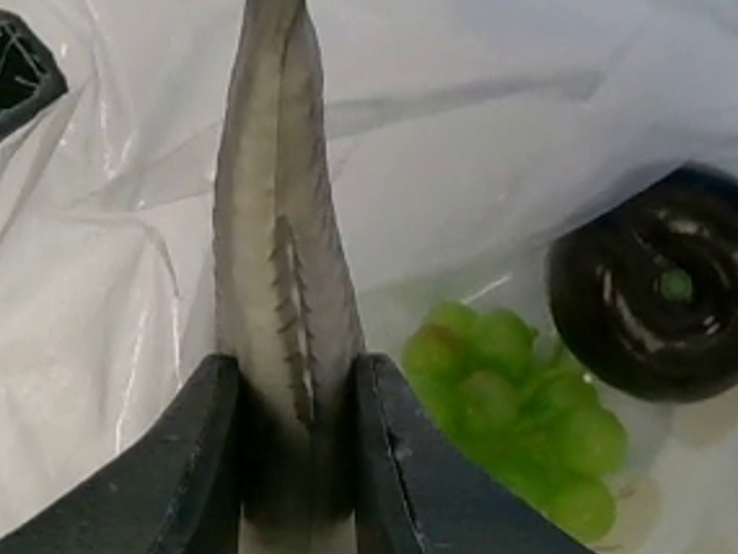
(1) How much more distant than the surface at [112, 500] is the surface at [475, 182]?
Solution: Just about 234 mm.
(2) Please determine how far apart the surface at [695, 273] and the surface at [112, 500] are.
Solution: Straight line: 231 mm.
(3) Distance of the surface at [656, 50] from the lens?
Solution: I'd say 326 mm.
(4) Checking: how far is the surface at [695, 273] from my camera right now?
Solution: Depth: 290 mm.
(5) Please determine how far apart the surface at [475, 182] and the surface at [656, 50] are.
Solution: That's roughly 72 mm.
